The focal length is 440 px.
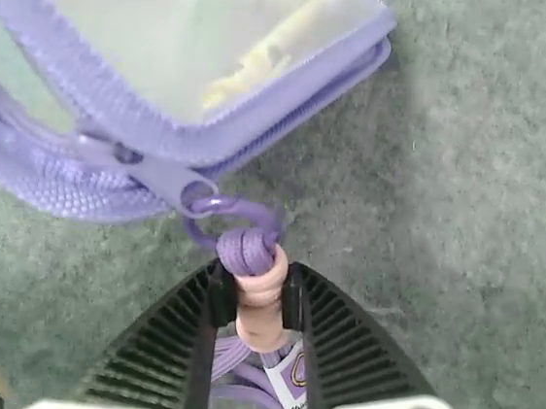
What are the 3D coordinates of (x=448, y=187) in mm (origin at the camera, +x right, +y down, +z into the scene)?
(86, -9, 212)

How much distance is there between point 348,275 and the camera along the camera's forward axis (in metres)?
0.205

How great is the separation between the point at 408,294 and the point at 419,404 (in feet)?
0.424

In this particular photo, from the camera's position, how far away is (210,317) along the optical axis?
114 millimetres

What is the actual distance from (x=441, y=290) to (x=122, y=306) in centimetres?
14.9

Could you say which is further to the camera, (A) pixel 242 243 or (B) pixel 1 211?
(B) pixel 1 211

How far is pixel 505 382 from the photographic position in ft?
0.616

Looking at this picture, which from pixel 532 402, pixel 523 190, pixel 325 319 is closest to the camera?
pixel 325 319

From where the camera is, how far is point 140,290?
0.696 feet

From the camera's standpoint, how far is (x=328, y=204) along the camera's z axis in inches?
8.45

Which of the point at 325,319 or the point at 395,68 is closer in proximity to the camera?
the point at 325,319

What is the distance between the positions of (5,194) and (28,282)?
0.158ft

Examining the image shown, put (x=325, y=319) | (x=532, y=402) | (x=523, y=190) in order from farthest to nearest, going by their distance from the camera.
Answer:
(x=523, y=190), (x=532, y=402), (x=325, y=319)

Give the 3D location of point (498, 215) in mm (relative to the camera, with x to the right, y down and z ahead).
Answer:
(108, 5, 206)

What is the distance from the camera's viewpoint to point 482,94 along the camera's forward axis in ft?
0.730

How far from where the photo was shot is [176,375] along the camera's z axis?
8.9 cm

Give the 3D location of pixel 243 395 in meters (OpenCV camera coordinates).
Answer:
(-0.013, 0.084, 0.194)

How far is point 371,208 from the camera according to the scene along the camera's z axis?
0.697 feet

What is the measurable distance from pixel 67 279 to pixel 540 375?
221 millimetres

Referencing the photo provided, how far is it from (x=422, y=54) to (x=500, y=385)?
16.5 cm

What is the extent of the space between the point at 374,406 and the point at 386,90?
0.183 meters

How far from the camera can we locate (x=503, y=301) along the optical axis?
0.643 feet

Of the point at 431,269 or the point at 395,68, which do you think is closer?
the point at 431,269
